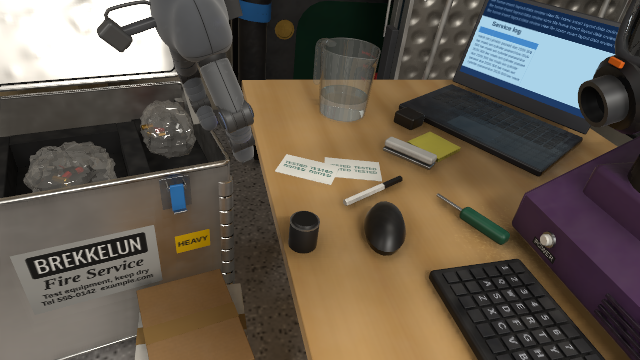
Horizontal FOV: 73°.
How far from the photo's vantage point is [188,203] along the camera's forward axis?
1085 mm

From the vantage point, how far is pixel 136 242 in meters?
1.081

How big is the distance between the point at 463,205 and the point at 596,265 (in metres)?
0.227

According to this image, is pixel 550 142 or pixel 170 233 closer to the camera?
pixel 550 142

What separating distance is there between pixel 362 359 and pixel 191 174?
70.7 centimetres

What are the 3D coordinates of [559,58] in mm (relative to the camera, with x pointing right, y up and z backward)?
(521, 264, -947)

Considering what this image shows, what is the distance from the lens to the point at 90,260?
1.049 meters

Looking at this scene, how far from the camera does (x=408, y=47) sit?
1.496 meters

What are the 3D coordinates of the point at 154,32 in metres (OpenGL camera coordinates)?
(-0.540, 0.482, -1.423)

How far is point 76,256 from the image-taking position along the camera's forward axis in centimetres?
102.5

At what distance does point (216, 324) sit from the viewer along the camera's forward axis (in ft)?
3.509

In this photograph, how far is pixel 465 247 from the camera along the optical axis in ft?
2.076

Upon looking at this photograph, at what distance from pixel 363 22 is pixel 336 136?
1146 millimetres

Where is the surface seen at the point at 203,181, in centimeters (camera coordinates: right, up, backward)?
(-28.7, -0.4, -107.2)

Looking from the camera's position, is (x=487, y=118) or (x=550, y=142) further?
(x=487, y=118)

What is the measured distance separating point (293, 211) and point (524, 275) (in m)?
0.330

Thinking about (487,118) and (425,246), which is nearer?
(425,246)

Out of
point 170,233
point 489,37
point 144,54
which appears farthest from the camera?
point 144,54

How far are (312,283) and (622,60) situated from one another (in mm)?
406

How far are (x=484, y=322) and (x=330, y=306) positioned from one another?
0.589ft

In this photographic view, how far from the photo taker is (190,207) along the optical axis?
1098 mm

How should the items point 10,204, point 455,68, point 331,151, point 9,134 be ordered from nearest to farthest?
point 331,151
point 10,204
point 9,134
point 455,68

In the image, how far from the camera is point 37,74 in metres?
1.300
